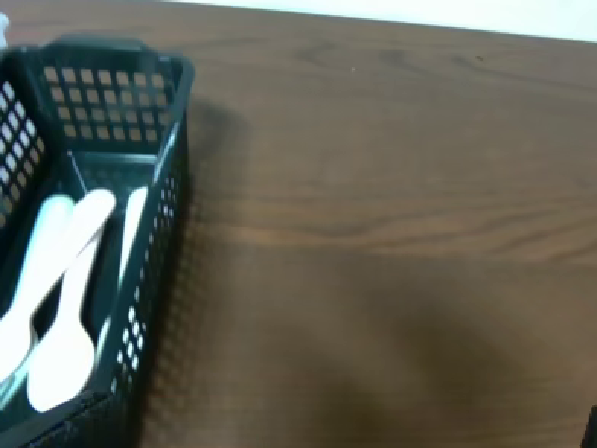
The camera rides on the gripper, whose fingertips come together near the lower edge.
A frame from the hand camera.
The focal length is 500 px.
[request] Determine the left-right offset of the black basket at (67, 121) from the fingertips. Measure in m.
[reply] Left by 0.208m
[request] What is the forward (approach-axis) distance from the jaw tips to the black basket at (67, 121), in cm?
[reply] 29.5cm
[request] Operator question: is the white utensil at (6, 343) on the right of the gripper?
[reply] Nope
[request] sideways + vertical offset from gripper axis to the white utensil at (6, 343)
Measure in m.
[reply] Left by 0.190m and down by 0.085m
